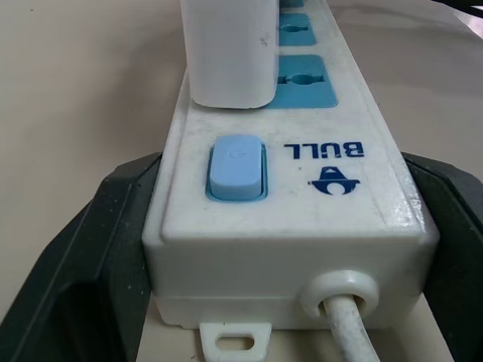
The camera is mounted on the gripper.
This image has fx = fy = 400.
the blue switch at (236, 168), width Around 1.2 cm.
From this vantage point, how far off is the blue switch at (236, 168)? Around 8.4 cm.
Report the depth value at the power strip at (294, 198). Around 8.2 cm.
